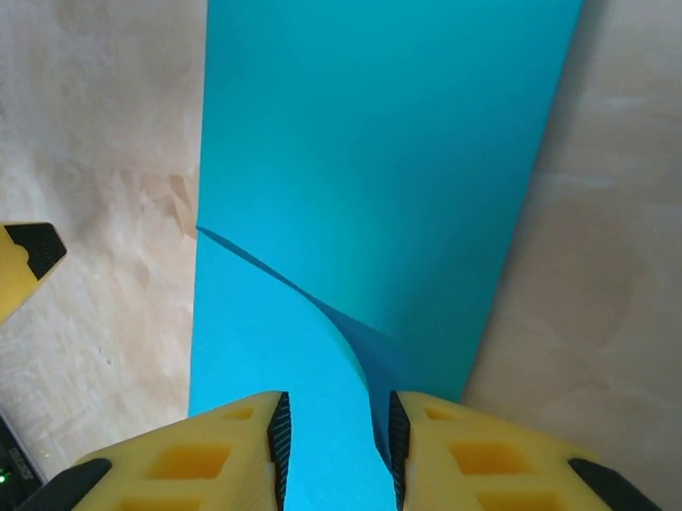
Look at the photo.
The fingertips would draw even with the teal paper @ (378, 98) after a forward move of 1.2 in.
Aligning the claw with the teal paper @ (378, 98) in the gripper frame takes 0.3 in to the right and 2.3 in up.
